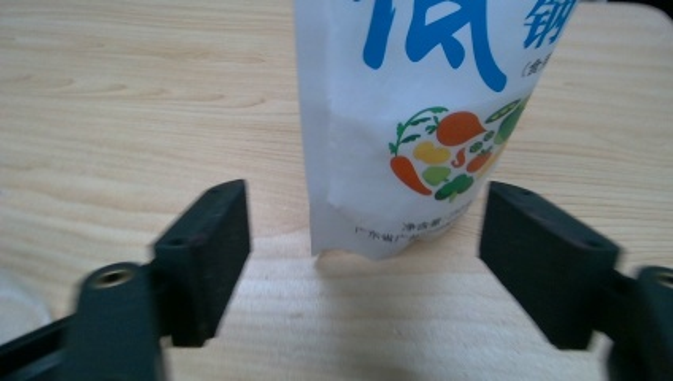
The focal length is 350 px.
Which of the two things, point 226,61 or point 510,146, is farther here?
point 226,61

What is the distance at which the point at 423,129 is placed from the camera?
0.106 meters

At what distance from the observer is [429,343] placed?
13.7 centimetres

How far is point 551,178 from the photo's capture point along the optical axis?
0.195 meters

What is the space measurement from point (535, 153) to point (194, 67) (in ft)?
0.878

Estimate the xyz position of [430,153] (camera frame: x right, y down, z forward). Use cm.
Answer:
(3.1, -1.2, 11.3)

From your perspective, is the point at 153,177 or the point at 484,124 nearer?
the point at 484,124

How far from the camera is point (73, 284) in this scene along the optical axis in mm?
158

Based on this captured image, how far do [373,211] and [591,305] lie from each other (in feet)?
0.259

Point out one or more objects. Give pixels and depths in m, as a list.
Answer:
- pouch (421, 119): 0.105 m

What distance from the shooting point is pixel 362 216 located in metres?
0.140

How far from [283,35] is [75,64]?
184 mm

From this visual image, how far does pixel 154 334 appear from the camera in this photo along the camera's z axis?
0.052 m

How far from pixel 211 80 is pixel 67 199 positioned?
0.442 feet

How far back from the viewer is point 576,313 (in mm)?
68

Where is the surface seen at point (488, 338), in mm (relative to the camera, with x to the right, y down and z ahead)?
(61, 60, 138)

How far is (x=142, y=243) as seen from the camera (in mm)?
173
